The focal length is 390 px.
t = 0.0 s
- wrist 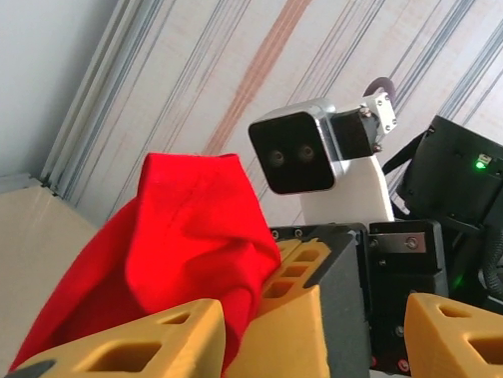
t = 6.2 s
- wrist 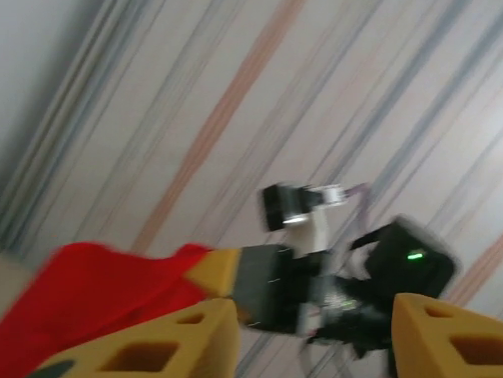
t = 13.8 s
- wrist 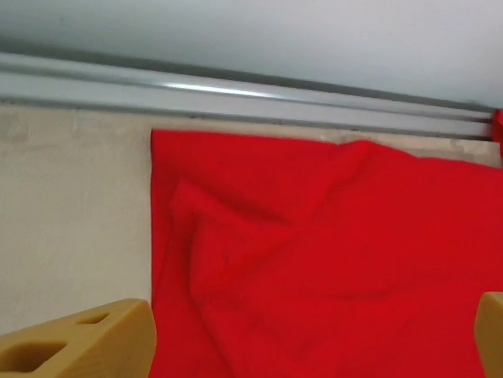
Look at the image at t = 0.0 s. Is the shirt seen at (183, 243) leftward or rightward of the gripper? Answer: left
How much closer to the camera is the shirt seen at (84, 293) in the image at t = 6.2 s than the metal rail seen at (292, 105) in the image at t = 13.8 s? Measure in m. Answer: 0.130 m
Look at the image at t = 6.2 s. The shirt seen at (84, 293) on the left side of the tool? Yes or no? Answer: yes
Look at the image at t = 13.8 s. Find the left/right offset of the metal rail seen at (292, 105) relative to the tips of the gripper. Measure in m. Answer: left by 0.019 m
